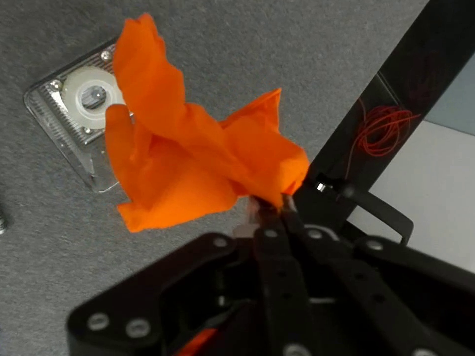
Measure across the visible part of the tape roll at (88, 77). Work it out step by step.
Actual size ≈ 5.4 cm
Edge pixels: (72, 119), (109, 73)
Size in pixels = sqrt((109 - 72)^2 + (119 - 73)^2) = 59 px
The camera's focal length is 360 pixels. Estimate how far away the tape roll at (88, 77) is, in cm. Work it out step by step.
Depth = focal length * actual size / size in pixels = 360 * 5.4 / 59 = 32.9 cm
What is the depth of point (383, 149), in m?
1.692
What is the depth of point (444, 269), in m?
0.107
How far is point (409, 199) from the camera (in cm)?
156.2
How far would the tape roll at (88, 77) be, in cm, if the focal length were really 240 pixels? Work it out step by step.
Depth = focal length * actual size / size in pixels = 240 * 5.4 / 59 = 22.0 cm
